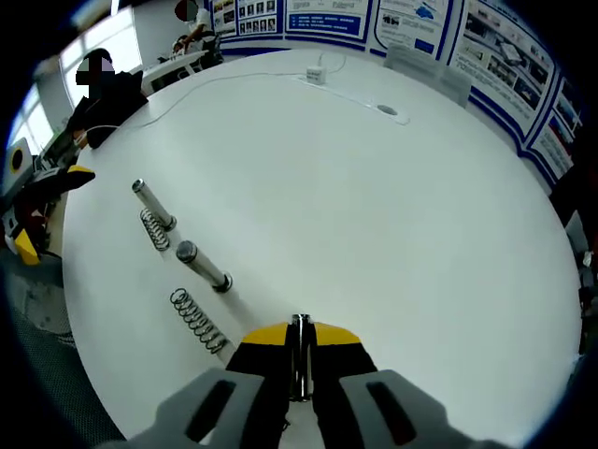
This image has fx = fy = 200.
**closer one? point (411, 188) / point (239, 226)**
point (239, 226)

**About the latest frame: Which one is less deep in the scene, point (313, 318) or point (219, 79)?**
point (313, 318)

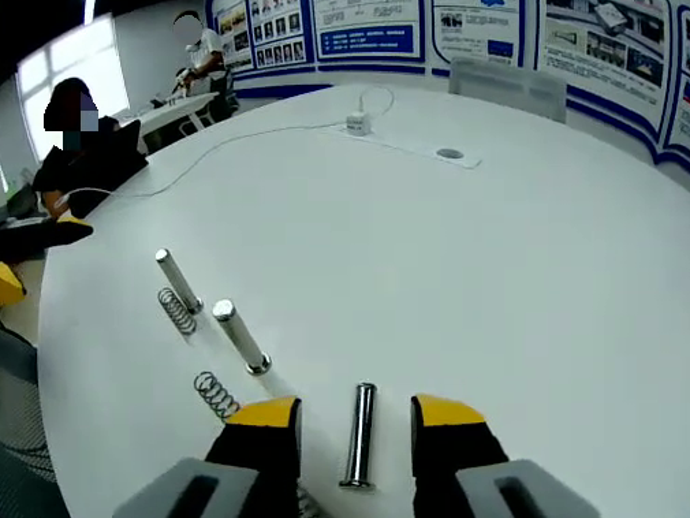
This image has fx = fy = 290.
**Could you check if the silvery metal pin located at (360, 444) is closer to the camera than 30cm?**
yep

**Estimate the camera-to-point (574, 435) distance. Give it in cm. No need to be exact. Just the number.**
10

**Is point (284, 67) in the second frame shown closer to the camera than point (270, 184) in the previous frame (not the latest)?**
nope

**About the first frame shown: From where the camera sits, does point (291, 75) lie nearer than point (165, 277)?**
nope

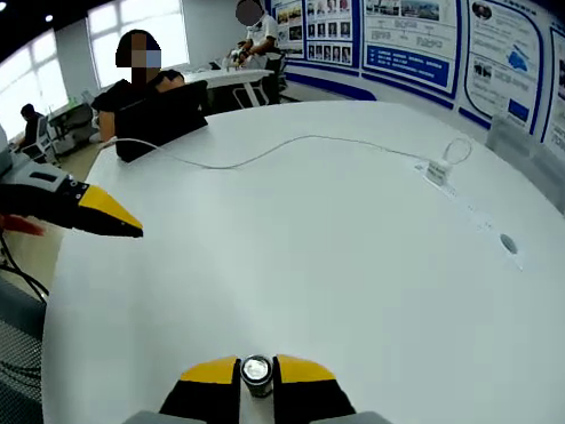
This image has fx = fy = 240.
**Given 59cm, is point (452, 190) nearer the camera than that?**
yep

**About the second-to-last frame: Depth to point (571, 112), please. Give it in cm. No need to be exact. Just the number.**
125

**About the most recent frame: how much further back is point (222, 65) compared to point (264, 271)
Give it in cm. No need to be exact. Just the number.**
248

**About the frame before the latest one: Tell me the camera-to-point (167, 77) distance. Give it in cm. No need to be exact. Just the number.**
302

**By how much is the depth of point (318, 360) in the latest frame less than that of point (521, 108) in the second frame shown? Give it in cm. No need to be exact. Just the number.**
60

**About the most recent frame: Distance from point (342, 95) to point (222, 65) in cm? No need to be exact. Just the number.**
159

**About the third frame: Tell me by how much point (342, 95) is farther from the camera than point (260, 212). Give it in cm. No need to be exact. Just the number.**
255

